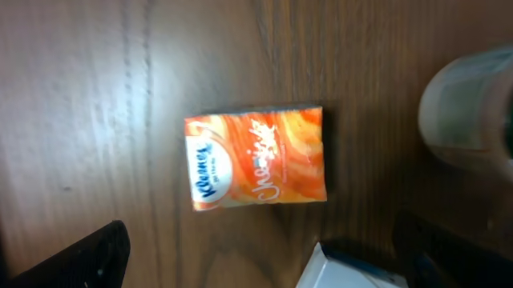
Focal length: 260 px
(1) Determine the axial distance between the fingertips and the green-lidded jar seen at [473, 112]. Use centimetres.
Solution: 3.5
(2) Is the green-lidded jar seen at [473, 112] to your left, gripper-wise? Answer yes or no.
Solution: no
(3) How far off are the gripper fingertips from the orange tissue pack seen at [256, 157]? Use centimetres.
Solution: 4.7
